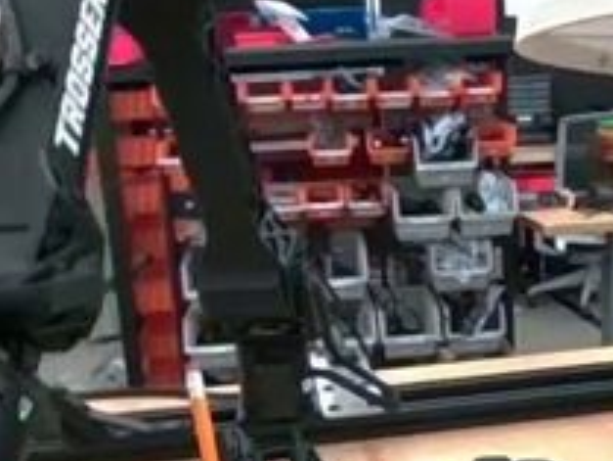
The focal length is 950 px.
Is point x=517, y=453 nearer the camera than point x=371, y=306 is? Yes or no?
Yes
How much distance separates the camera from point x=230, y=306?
68 centimetres
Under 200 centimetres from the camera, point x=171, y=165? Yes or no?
No
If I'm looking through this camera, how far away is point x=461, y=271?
228 centimetres
